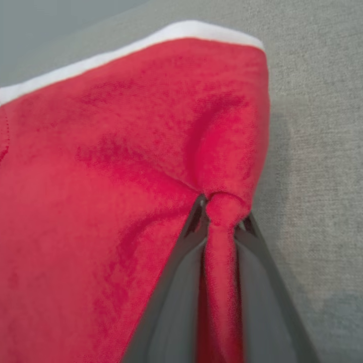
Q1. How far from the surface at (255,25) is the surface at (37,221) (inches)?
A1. 7.5

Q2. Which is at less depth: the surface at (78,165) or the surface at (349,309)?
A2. surface at (349,309)

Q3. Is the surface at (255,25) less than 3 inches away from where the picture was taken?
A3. No.

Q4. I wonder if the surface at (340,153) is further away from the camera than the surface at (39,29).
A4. No.

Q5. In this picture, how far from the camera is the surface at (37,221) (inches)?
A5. 6.2

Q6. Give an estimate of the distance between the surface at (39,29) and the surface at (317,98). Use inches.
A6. 29.1

